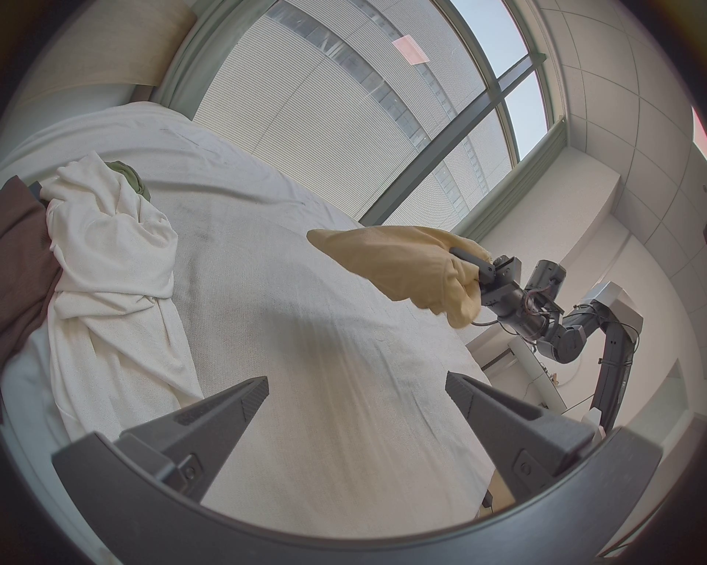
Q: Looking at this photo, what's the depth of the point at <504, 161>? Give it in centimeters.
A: 137.4 cm
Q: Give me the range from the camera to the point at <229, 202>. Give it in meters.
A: 0.374 m
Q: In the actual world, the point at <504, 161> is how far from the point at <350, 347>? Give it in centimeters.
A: 226.3 cm
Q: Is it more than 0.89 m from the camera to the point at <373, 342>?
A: no
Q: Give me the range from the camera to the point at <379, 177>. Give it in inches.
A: 50.2 in
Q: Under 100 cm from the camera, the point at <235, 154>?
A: yes
